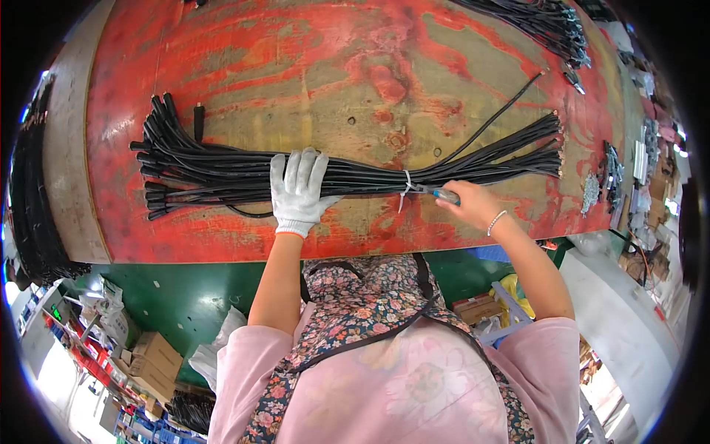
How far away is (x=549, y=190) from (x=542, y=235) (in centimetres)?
17.3

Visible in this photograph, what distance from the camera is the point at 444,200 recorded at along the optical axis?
39.1 cm

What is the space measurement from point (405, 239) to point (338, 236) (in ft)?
0.516

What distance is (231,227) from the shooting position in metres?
0.458

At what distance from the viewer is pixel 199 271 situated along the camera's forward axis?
1.282 metres

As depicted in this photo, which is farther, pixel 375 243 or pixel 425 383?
pixel 375 243

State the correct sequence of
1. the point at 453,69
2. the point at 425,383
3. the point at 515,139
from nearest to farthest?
the point at 425,383, the point at 453,69, the point at 515,139

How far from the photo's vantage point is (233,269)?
1.399 metres

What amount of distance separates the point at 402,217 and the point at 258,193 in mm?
310

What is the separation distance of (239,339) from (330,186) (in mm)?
302

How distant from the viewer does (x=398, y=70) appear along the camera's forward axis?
0.359 metres

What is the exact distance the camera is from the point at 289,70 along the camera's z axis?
0.336m

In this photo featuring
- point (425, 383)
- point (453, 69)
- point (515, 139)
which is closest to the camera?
point (425, 383)

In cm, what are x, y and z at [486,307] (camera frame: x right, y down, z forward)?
(108.1, 57.5, 150.9)

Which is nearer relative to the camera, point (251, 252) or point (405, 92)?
point (405, 92)

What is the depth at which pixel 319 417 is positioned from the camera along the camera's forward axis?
0.441 feet

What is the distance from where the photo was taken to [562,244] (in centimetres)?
158.6

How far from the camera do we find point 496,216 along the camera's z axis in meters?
0.328

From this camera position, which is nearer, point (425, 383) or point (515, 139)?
point (425, 383)

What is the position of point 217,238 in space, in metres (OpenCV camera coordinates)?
(-0.311, 0.007, 0.463)

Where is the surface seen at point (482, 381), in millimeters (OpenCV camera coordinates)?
(118, 132, 147)

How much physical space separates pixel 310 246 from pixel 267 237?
0.098 meters

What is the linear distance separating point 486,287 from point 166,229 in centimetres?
207.2
